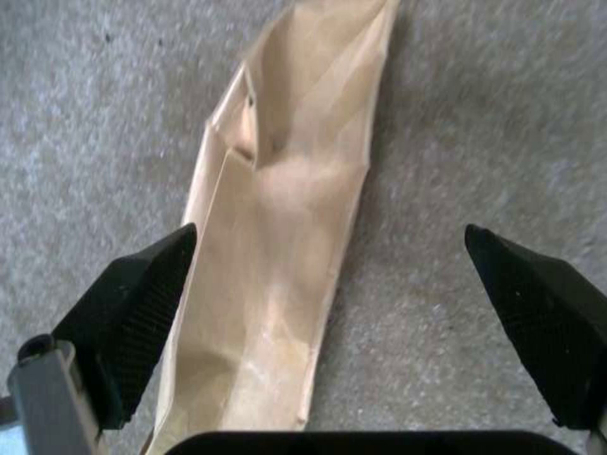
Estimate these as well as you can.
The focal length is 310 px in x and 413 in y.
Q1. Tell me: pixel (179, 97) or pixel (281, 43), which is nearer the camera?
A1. pixel (281, 43)

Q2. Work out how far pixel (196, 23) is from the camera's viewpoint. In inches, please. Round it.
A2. 7

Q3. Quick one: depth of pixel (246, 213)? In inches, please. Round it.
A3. 7

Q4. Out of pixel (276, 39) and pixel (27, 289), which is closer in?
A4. pixel (276, 39)

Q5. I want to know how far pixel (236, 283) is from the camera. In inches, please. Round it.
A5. 7

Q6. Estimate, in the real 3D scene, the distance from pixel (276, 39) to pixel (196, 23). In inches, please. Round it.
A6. 2

